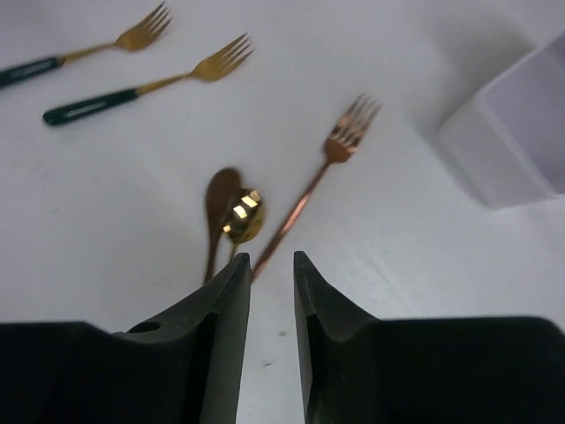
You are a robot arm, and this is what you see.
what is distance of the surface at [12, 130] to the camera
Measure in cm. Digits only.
30.4
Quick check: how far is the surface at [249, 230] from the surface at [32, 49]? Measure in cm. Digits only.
26.0
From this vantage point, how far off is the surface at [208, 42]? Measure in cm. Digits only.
32.1
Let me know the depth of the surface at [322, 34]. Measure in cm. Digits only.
32.6
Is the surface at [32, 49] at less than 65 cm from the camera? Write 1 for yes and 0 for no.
1
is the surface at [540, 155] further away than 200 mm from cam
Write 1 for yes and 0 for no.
1
